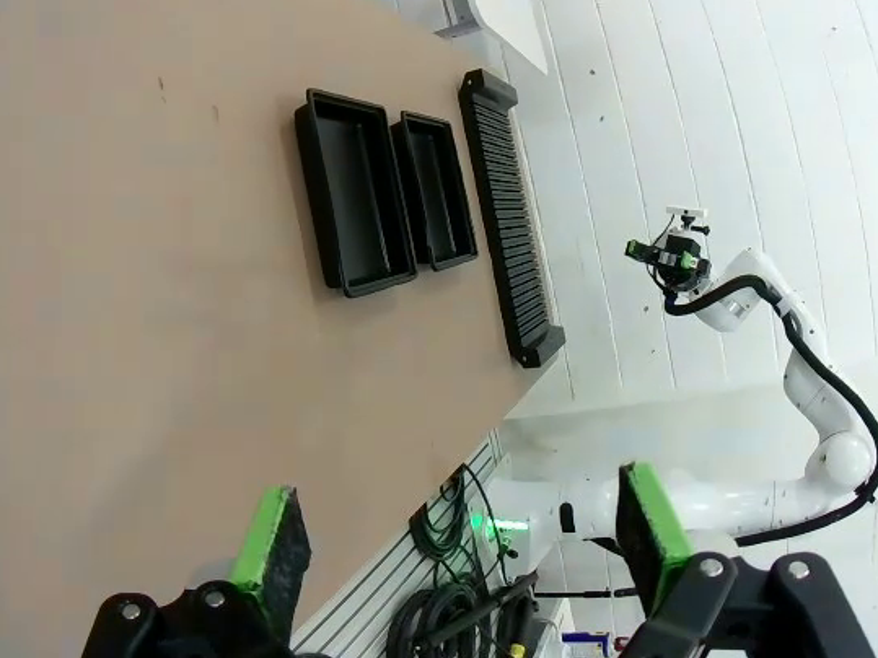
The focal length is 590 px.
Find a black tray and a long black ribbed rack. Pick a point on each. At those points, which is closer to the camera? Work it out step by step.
Black tray: at (351, 171), depth ≈ 57.7 cm
Long black ribbed rack: at (487, 98), depth ≈ 90.9 cm
Compare the depths: 57.7 < 90.9
Closer: black tray
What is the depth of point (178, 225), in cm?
36.5
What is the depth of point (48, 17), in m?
0.26
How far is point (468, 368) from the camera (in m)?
0.77
